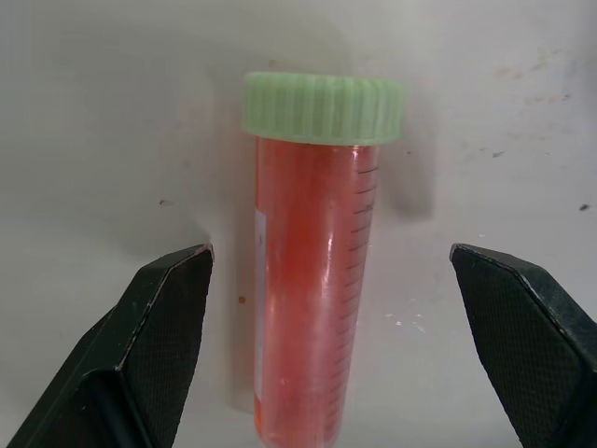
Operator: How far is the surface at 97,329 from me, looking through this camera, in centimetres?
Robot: Roughly 6.4 centimetres.
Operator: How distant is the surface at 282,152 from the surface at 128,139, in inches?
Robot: 1.6 inches or so.
